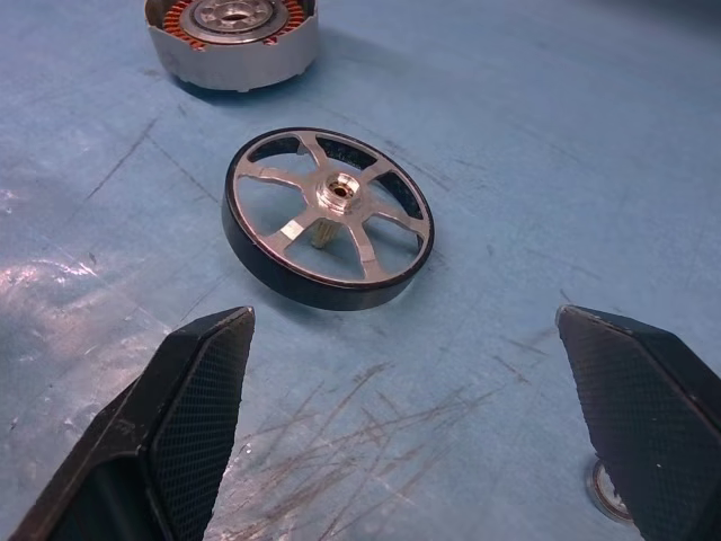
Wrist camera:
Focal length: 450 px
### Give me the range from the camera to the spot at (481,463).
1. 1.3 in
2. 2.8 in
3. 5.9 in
3. 5.9 in

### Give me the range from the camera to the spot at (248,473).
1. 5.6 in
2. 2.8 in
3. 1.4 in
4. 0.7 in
1. 5.6 in

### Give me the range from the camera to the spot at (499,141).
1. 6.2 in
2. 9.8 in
2. 9.8 in

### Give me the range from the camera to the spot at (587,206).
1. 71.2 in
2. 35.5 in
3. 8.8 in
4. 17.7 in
3. 8.8 in

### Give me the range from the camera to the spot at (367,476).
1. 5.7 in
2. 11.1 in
1. 5.7 in

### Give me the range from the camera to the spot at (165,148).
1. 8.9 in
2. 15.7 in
1. 8.9 in

